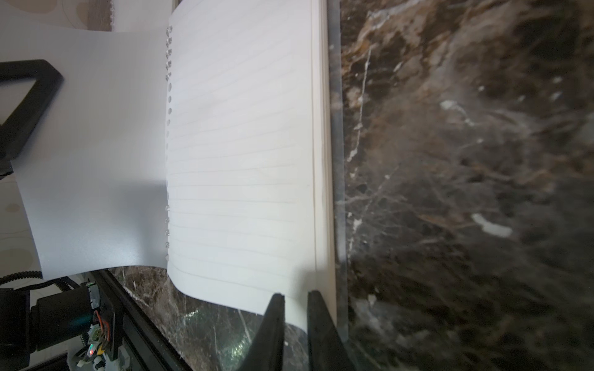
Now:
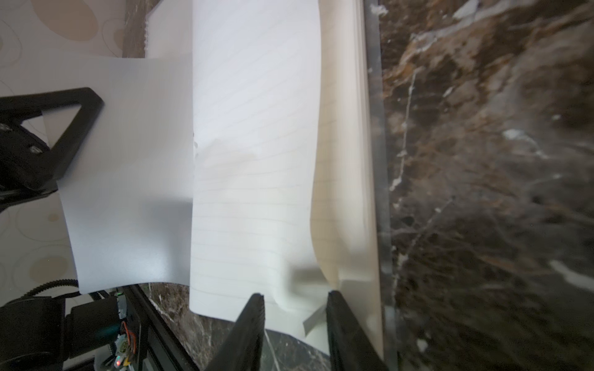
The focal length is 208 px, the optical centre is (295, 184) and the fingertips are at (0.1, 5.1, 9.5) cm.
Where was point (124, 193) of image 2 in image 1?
[89, 175]
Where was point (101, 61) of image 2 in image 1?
[58, 31]
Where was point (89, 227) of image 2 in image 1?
[51, 209]
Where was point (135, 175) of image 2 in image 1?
[101, 156]
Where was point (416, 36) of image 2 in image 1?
[372, 14]
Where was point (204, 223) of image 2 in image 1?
[182, 206]
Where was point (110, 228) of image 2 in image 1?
[75, 210]
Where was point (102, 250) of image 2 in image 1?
[67, 235]
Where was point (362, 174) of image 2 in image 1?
[323, 147]
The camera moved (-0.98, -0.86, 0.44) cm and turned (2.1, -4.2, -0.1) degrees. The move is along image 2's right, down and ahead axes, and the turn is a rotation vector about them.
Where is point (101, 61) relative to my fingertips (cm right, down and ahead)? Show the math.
Match in image 1: (58, 31)
Lens distortion: small
With the camera's turn undone = (58, 31) rotated by (-2.1, 4.2, 0.1) degrees = (96, 53)
Parallax in y = 53 − 61 = -8 px, too small to triangulate
Depth ≈ 19.6 cm
Right of the camera ≈ -18.4 cm
Down from the camera ≈ -10.9 cm
Offset = (right, down, depth) − fingertips = (-18.4, -10.9, 19.6) − (0.1, 5.1, 9.5) = (-18.5, -16.0, 10.1) cm
Between the fingers? no
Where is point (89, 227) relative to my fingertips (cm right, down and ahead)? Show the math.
Match in image 1: (51, 209)
Lens distortion: small, but non-square pixels can throw off triangulation
Depth ≈ 18.4 cm
Right of the camera ≈ -18.3 cm
Down from the camera ≈ 3.5 cm
Offset = (right, down, depth) − fingertips = (-18.3, 3.5, 18.4) − (0.1, 5.1, 9.5) = (-18.4, -1.6, 8.9) cm
Between the fingers? no
